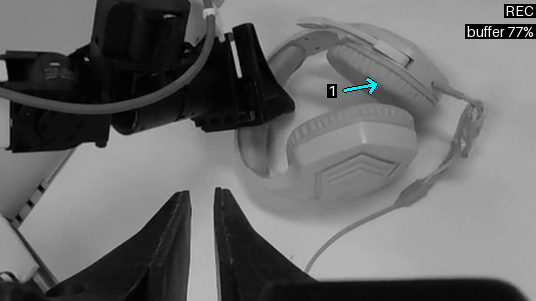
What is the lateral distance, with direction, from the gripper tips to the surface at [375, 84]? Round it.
right: 5 inches
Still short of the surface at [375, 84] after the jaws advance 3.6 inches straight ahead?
yes
